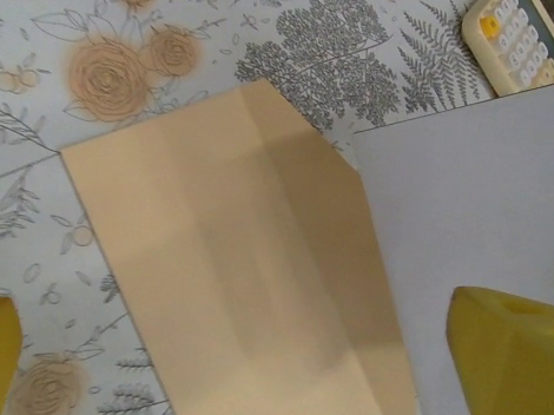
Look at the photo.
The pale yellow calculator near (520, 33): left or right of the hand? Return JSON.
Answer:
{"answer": "right"}
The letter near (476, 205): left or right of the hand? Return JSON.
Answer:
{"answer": "right"}
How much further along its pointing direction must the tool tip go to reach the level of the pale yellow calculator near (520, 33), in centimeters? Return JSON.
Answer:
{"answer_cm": 35.1}
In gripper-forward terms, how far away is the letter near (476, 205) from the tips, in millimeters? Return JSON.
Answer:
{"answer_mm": 71}
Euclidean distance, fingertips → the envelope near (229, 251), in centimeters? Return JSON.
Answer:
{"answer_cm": 14.9}
